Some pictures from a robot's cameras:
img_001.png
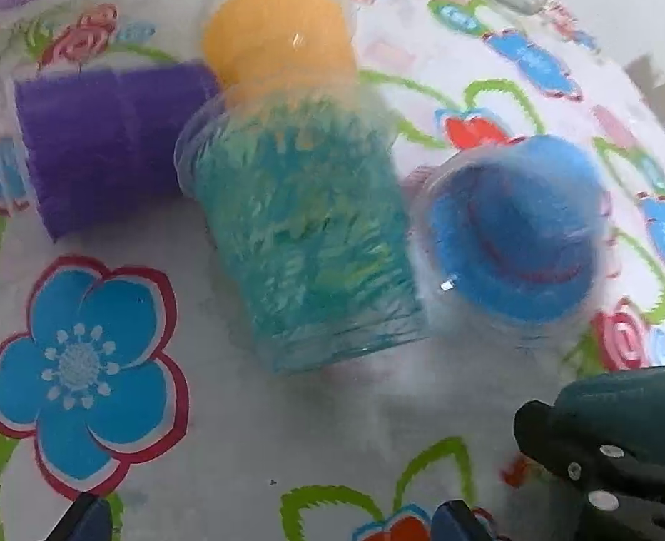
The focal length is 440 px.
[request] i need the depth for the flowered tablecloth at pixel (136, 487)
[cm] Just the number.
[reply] 13
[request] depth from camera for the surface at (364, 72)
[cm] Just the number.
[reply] 25
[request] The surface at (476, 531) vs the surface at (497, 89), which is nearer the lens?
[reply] surface at (476, 531)
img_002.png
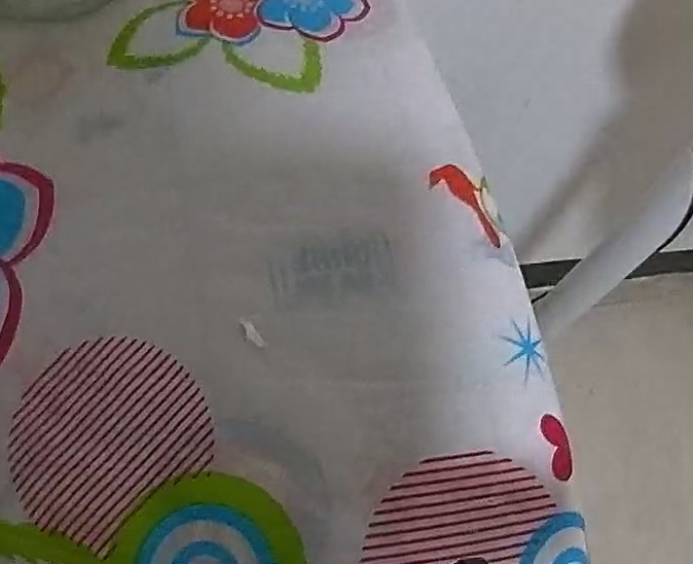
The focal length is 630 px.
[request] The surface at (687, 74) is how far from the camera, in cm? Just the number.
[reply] 56
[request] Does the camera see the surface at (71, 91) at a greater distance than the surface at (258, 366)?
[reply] yes
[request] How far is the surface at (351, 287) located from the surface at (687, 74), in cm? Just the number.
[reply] 57
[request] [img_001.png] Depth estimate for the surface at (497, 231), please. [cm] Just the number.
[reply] 18
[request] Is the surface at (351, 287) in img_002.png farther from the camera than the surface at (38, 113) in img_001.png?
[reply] yes
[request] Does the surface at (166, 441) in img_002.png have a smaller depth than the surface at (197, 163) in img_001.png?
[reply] no
